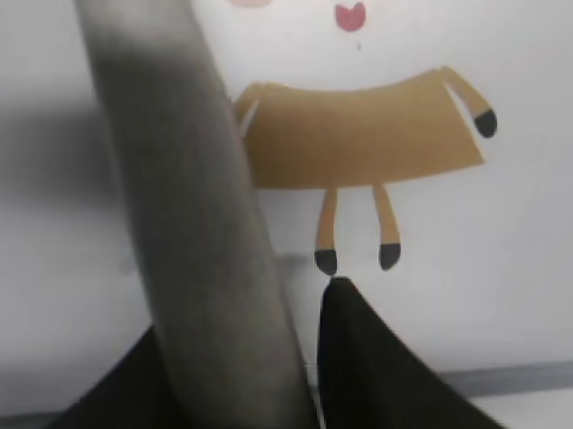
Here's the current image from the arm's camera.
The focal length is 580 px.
gripper line-up move for the grey knife handle seen at (186, 185) ... left 0.4 inches / up 1.7 inches
Cam view up-or-down from the gripper's centerline for the printed cartoon deer seen at (358, 145) ... up
the printed cartoon deer seen at (358, 145) sideways correction ... right 0.9 inches
the printed cartoon deer seen at (358, 145) ahead of fingertips along the tool axis ... 1.2 inches
